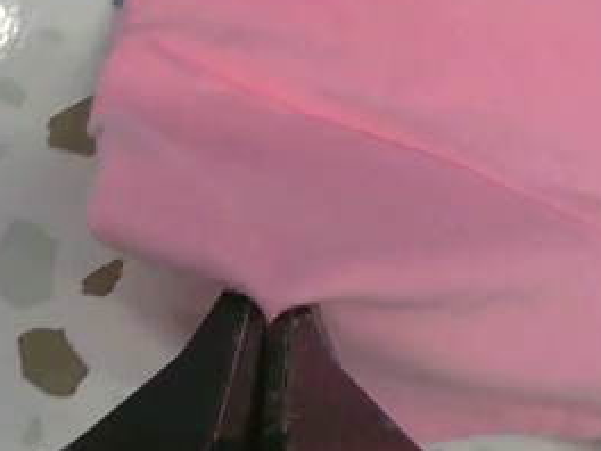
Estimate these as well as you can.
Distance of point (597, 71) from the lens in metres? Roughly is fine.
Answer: 0.28 metres
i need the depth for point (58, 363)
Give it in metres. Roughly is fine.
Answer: 0.25 metres
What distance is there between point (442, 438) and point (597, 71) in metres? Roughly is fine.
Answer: 0.12 metres
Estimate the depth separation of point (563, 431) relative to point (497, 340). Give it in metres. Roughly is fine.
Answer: 0.04 metres
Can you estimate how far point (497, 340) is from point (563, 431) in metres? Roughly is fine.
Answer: 0.06 metres
